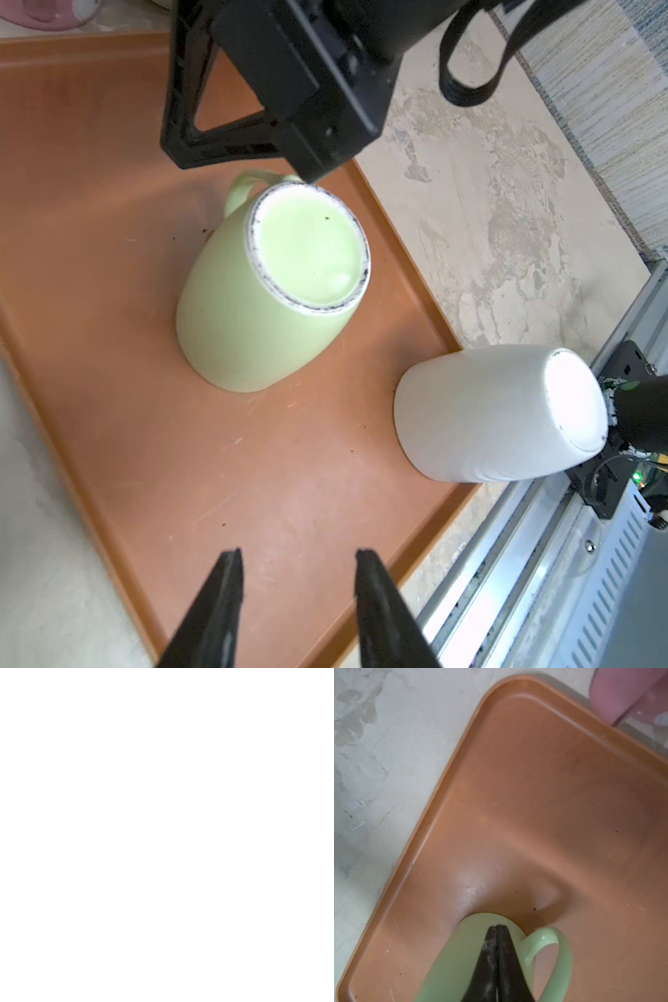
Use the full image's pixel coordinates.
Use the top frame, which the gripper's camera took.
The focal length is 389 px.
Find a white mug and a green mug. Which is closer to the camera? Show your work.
White mug: at (489, 411), depth ≈ 21.6 cm
Green mug: at (271, 297), depth ≈ 15.1 cm
Comparison: 15.1 < 21.6
Closer: green mug
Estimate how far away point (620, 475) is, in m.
0.352
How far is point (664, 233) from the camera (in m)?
0.541
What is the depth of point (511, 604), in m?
0.281
